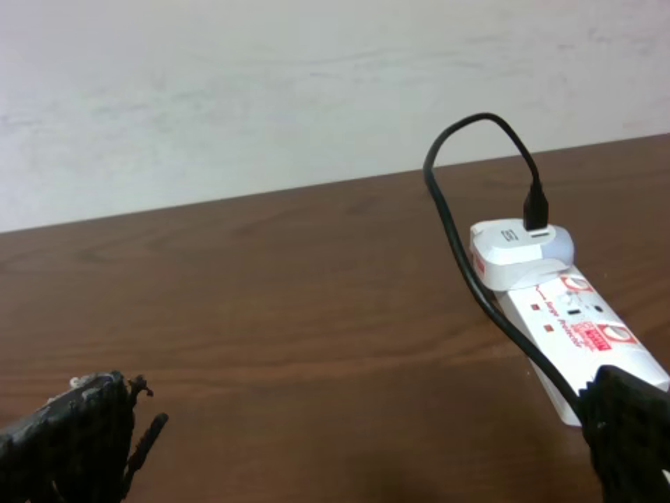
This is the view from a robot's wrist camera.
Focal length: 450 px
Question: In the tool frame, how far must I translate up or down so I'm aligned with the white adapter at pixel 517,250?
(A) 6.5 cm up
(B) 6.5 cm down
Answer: B

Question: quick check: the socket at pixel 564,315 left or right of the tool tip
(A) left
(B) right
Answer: B

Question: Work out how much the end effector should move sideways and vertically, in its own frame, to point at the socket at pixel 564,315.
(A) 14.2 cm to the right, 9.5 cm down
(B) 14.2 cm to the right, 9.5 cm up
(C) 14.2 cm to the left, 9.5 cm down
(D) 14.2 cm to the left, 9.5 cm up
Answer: A

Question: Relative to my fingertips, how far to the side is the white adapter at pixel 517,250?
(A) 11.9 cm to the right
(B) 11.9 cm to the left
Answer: A

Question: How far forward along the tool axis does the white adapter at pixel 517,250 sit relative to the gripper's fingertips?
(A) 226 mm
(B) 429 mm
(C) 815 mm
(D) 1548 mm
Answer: A

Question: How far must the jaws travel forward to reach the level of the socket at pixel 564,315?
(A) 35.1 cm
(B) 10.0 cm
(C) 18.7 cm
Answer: C

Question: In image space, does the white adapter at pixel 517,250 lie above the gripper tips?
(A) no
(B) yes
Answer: B

